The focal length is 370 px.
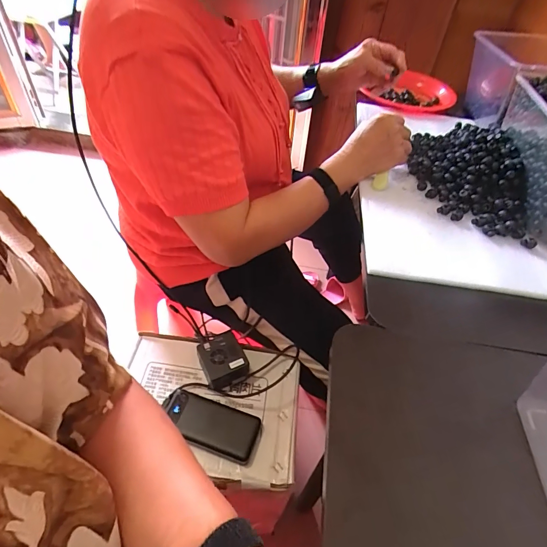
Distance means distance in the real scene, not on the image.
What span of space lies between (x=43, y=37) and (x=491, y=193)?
2.524 metres

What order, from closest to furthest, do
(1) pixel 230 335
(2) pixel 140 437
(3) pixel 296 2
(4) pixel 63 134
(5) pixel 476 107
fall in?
(2) pixel 140 437
(1) pixel 230 335
(5) pixel 476 107
(3) pixel 296 2
(4) pixel 63 134

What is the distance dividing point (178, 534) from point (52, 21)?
257.5 centimetres

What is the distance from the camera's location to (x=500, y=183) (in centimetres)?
57.7

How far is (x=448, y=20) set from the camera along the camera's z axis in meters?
1.211

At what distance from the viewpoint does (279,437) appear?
62.6 centimetres

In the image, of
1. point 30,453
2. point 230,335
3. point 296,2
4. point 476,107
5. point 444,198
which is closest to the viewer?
point 30,453

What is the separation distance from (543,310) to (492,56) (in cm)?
66.9

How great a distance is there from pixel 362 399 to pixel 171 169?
14.45 inches

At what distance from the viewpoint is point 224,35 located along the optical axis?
558 millimetres

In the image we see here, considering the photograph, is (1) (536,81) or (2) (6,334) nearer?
(2) (6,334)

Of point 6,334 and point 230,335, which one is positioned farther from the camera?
point 230,335

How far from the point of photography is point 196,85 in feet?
1.439

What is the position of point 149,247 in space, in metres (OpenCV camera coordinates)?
(-0.224, -0.047, 0.669)

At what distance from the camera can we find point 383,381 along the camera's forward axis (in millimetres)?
381

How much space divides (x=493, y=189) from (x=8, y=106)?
80.70 inches

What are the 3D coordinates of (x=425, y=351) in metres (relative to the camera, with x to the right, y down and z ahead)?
(0.171, 0.088, 0.417)

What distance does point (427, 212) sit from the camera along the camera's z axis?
22.49 inches

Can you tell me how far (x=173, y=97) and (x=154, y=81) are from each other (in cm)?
2.7

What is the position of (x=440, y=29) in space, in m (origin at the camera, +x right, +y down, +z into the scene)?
(0.557, -0.813, 1.236)

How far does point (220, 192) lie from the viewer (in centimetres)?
51.4

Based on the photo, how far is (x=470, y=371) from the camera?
0.404m

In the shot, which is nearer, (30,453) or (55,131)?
(30,453)
